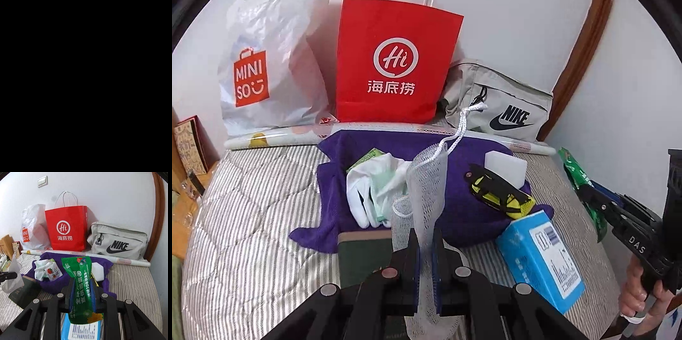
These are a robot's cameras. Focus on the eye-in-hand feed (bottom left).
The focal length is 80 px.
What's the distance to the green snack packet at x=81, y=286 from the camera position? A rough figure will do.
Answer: 11 cm
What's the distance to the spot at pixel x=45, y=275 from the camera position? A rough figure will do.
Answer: 29 cm
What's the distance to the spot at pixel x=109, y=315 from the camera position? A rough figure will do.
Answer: 5 cm
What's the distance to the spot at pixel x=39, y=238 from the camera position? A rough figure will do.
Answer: 45 cm
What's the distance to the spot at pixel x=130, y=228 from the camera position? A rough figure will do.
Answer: 35 cm
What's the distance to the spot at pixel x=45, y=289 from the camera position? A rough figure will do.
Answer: 25 cm
